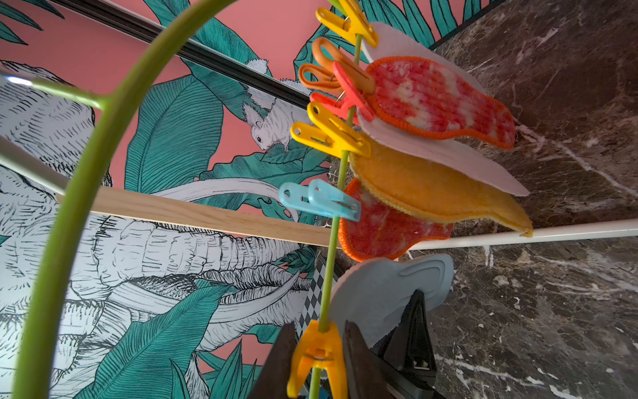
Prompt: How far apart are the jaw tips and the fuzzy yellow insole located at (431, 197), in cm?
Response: 13.2

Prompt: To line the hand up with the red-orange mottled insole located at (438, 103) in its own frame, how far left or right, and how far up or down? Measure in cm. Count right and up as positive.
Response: +10.9, +7.4

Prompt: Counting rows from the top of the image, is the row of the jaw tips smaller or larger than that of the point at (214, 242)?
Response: larger

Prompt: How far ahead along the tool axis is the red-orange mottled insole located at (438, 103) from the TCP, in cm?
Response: 15.7

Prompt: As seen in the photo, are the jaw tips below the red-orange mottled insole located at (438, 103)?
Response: yes

